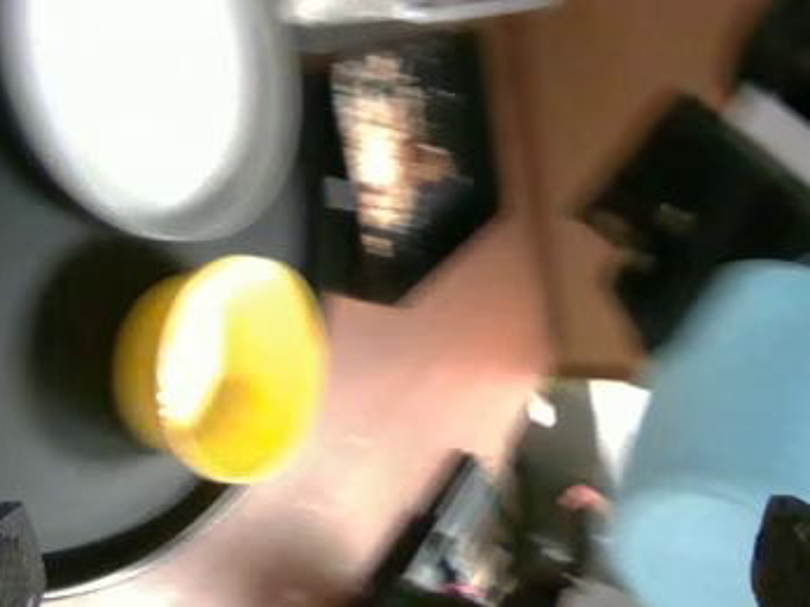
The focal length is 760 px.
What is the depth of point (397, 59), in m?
0.627
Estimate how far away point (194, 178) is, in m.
0.430
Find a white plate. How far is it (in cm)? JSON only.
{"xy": [143, 40], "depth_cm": 39.8}
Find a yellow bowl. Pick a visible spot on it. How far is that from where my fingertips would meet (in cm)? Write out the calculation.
Where the fingertips would meet: pixel (394, 540), depth: about 9.5 cm
Yellow bowl: pixel (220, 353), depth: about 44.7 cm
Forward = object depth - fingertip depth = 44.7 - 9.5 = 35.2 cm
Right of the fingertips: about -10.6 cm
Down from the fingertips: about 1.5 cm
Total distance = sqrt(forward^2 + right^2 + down^2) = sqrt(35.2^2 + (-10.6)^2 + 1.5^2) = 36.8 cm
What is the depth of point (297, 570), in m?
0.516
